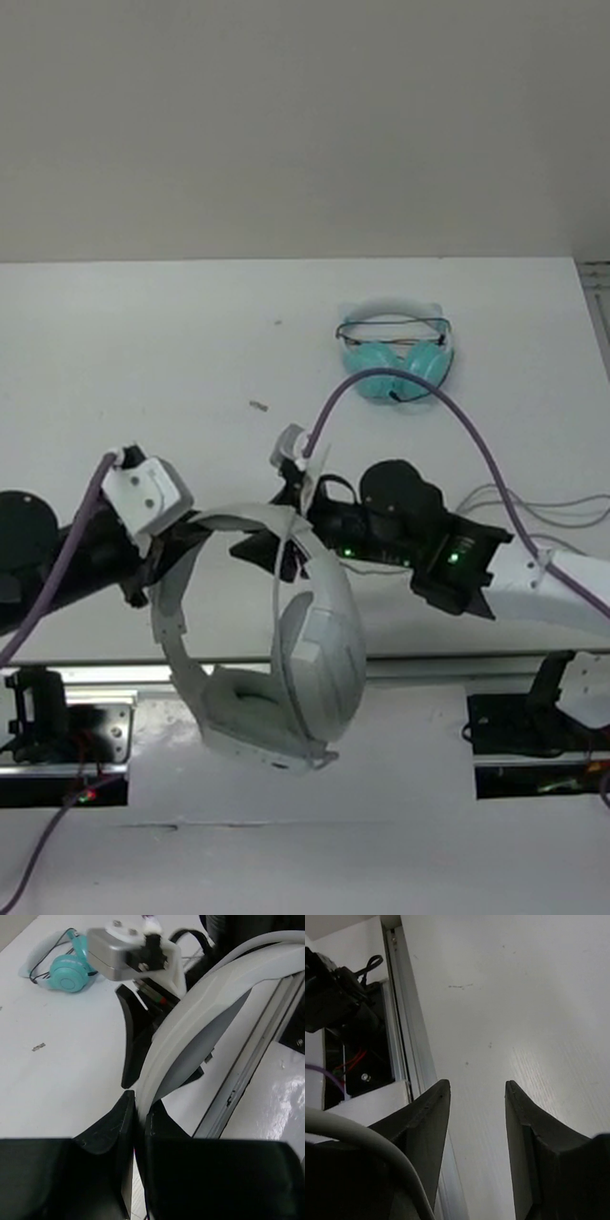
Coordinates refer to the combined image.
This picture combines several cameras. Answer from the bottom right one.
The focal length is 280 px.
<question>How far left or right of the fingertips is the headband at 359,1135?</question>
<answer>left: 0.022 m</answer>
